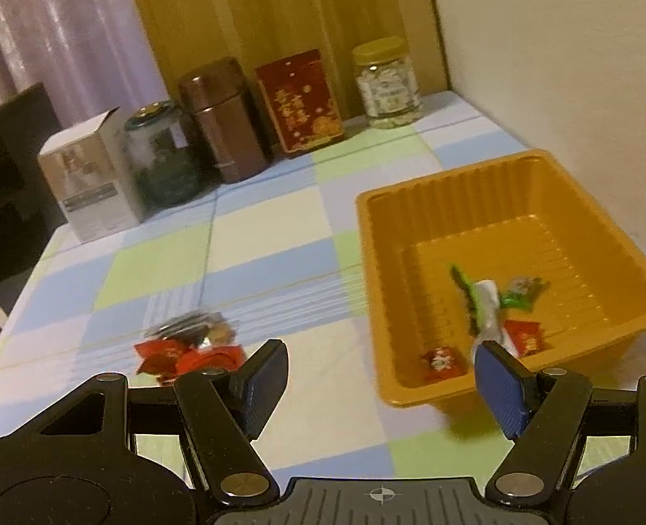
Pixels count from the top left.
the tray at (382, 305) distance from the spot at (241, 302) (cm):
21.9
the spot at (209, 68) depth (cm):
70.5
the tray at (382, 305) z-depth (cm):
35.2
